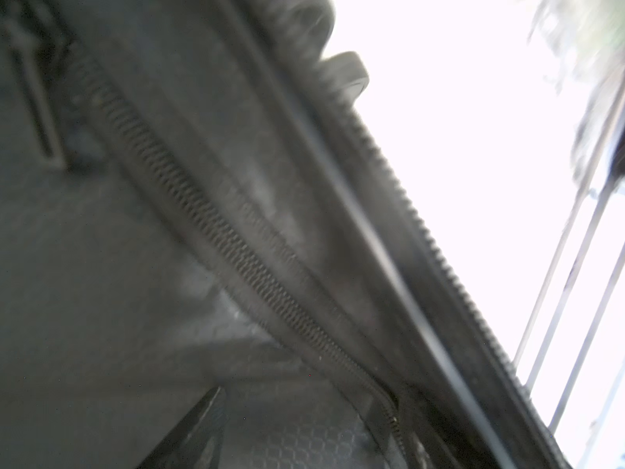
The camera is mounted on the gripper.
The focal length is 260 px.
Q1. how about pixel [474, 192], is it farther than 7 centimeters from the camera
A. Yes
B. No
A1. A.

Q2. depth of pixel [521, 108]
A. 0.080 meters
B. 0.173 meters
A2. B.

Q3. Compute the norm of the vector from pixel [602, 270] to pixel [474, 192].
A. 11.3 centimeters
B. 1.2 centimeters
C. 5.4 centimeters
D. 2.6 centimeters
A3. A.

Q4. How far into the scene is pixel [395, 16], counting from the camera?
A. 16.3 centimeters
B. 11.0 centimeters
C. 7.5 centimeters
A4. A.

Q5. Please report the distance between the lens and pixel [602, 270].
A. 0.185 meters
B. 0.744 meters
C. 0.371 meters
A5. A.

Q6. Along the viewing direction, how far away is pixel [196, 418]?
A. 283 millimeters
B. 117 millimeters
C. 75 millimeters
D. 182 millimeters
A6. C.

